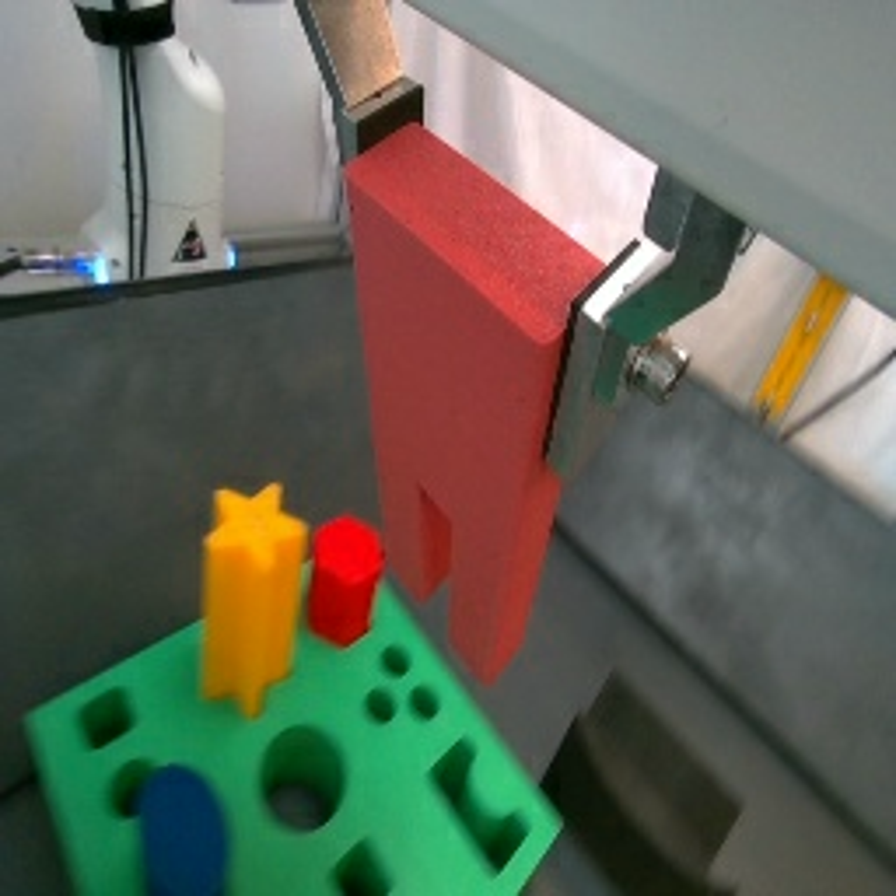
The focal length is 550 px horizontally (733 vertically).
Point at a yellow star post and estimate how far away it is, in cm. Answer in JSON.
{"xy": [257, 551], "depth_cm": 29.1}
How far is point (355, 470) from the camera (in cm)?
51.0
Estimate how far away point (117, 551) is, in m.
0.370
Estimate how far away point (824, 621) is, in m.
0.529
